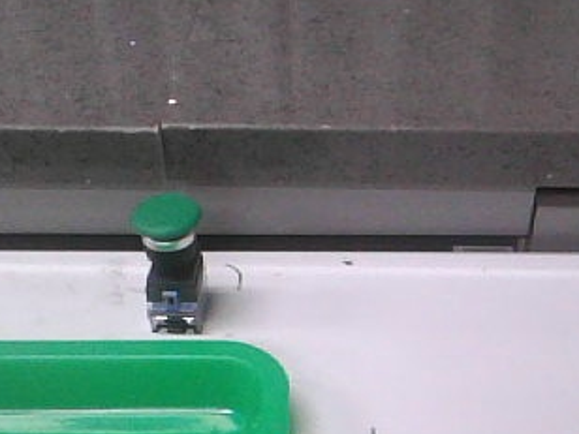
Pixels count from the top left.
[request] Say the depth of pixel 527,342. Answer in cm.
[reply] The camera is 51.9 centimetres from pixel 527,342.
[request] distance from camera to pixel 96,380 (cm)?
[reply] 47.9 centimetres, roughly.
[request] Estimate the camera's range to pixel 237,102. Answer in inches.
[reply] Roughly 22.1 inches from the viewpoint.
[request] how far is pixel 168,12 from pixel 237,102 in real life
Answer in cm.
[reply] Somewhere around 14.0 centimetres.
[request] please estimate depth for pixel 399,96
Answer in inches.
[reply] About 22.2 inches.
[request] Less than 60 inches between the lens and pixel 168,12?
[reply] yes
